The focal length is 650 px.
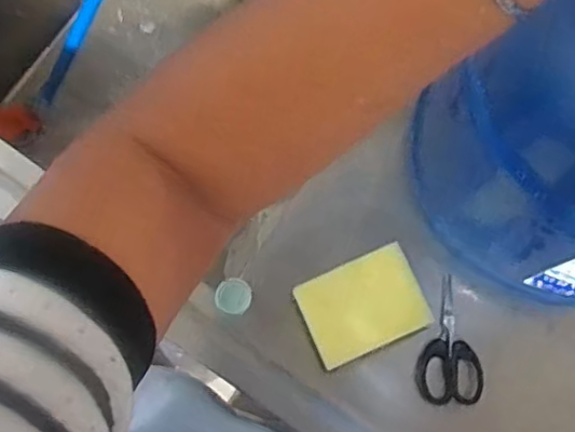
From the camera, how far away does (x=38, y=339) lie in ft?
0.665

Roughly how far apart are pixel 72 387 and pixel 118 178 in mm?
78

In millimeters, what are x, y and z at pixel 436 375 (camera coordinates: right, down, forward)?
(130, 140, 577)

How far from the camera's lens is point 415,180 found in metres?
0.568

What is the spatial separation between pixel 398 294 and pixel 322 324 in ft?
0.232

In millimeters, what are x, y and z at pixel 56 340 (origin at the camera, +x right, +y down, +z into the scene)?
(-74, 40, 206)

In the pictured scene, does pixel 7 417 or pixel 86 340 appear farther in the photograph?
pixel 86 340

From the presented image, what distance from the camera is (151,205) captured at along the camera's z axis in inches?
9.56

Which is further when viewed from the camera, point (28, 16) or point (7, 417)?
point (28, 16)

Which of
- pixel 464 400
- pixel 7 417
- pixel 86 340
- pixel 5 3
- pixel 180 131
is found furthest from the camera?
pixel 5 3

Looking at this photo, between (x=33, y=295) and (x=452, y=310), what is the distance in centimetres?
45.0

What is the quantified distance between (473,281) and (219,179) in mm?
391

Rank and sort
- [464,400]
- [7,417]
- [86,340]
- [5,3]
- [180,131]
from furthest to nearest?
[5,3] → [464,400] → [180,131] → [86,340] → [7,417]

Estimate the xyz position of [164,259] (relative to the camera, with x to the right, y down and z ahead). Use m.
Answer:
(-0.048, 0.017, 0.250)

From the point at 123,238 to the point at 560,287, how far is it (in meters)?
0.380

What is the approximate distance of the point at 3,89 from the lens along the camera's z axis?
40.13 inches

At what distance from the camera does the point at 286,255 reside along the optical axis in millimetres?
593

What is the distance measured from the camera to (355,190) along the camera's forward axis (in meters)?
0.595

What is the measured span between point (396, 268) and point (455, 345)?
8.8 centimetres

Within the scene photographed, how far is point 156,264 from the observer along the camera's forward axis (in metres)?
0.246

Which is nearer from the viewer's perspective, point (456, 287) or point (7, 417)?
point (7, 417)

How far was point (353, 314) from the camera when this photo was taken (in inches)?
22.15

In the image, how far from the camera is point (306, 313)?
56.2 centimetres
